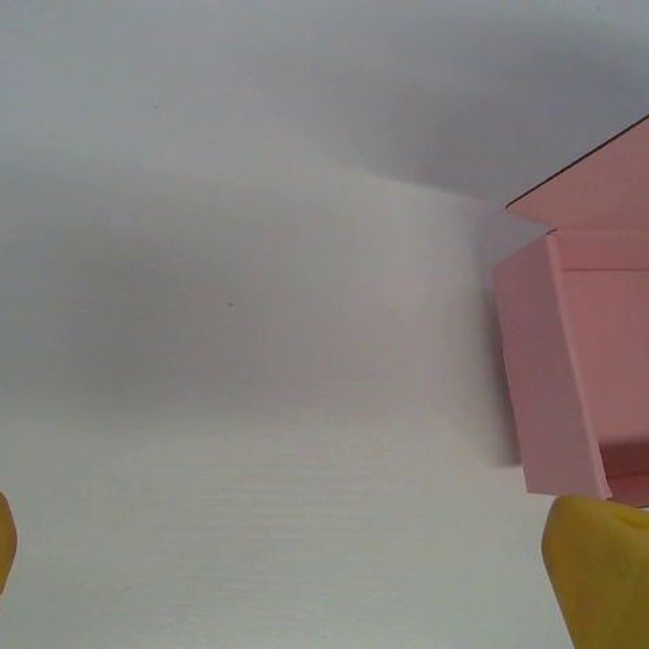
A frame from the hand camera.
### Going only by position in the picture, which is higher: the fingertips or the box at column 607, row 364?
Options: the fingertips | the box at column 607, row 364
the box at column 607, row 364

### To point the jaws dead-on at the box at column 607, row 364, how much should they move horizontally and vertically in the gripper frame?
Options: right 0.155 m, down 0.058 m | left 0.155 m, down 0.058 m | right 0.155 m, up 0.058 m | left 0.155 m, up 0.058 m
right 0.155 m, down 0.058 m

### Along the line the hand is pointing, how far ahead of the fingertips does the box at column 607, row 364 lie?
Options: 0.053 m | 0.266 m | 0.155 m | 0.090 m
0.155 m

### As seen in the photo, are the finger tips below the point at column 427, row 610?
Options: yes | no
no

